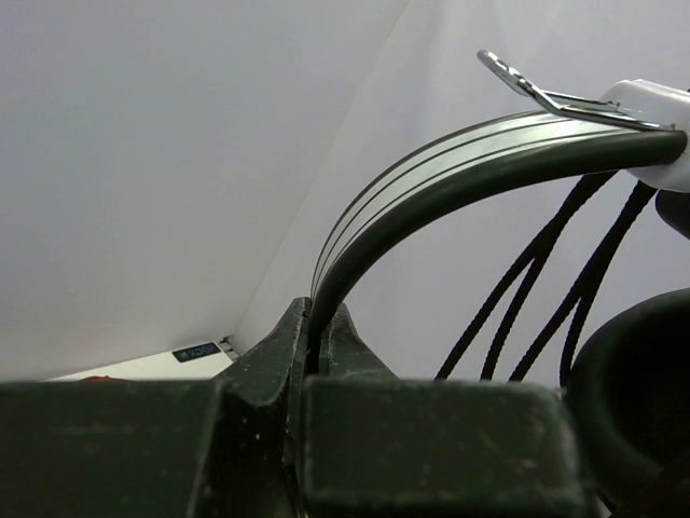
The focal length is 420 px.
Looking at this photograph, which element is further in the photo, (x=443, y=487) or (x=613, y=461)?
(x=613, y=461)

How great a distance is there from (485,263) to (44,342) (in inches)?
27.33

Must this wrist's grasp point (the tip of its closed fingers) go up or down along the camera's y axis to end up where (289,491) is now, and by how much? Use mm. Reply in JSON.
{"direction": "down", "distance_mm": 23}

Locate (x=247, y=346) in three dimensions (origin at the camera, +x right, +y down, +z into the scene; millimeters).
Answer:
(-207, 194, 981)

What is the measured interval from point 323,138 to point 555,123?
2.456 ft

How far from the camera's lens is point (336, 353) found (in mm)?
94

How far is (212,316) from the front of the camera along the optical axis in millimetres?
892

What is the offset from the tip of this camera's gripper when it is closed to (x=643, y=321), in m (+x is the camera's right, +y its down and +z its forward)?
(0.129, 0.007, 0.019)

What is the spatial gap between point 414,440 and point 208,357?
917 mm

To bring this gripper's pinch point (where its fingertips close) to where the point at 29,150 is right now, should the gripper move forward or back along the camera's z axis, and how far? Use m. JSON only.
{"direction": "forward", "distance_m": 0.304}

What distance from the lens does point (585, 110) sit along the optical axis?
93 mm

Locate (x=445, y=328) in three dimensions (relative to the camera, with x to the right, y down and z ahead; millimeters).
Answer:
(191, 115, 741)

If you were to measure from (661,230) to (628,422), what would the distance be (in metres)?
0.522

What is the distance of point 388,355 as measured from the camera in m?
0.798

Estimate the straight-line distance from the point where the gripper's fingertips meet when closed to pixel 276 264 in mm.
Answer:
789

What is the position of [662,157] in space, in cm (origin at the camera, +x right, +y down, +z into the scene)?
(6.8, -2.2, 8.7)

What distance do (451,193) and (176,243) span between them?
0.669 metres

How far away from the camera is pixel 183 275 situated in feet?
2.462

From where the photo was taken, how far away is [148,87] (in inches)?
20.00

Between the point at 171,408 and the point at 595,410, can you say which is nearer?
the point at 171,408

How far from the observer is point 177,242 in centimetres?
69.2

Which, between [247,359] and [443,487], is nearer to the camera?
[443,487]

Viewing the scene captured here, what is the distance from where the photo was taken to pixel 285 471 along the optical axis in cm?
6.3

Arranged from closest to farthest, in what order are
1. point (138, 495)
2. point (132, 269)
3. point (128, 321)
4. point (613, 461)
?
point (138, 495), point (613, 461), point (132, 269), point (128, 321)

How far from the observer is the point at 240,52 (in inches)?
22.46

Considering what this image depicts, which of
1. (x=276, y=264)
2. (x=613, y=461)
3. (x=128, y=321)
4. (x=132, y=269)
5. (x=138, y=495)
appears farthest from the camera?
(x=276, y=264)

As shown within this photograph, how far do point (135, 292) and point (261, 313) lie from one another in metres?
0.317
